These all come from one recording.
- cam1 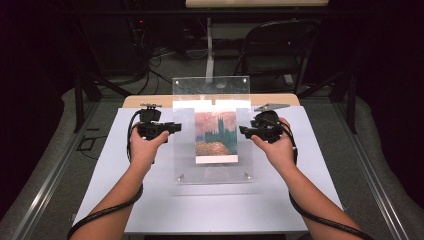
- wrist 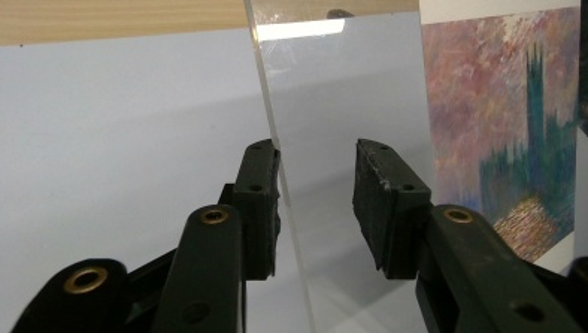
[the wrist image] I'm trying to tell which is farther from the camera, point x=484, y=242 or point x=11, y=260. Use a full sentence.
Looking at point x=484, y=242 and point x=11, y=260, the one further back is point x=11, y=260.

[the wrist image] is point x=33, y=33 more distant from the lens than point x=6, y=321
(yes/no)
yes

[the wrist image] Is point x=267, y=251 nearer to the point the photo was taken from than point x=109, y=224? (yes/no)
yes

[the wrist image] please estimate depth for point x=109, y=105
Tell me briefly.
The camera depth at point x=109, y=105 is 255 mm.

